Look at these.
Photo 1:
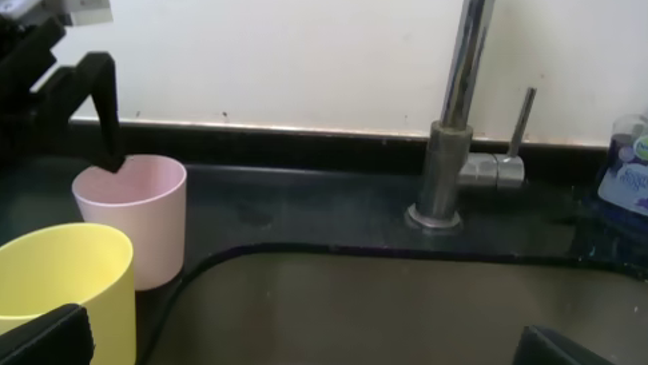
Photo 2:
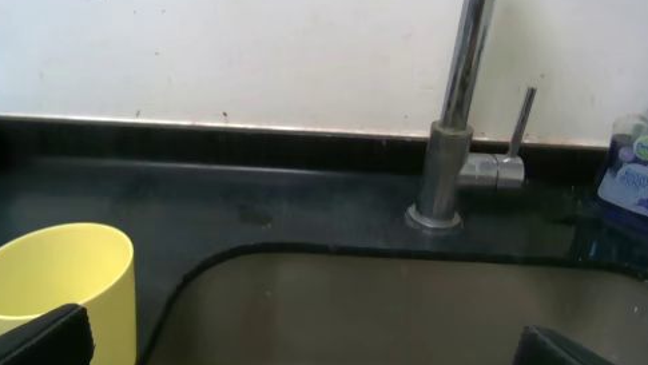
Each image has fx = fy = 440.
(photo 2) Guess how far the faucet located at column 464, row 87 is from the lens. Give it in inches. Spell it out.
Fourteen inches.
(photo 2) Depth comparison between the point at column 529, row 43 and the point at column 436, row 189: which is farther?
The point at column 529, row 43.
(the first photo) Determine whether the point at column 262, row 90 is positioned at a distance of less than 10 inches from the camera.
No.
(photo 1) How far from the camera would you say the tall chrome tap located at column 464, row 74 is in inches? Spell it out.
Fourteen inches.
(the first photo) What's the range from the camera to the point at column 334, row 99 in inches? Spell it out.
Nineteen inches.
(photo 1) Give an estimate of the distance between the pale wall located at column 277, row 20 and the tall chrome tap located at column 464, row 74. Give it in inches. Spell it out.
Eight inches.
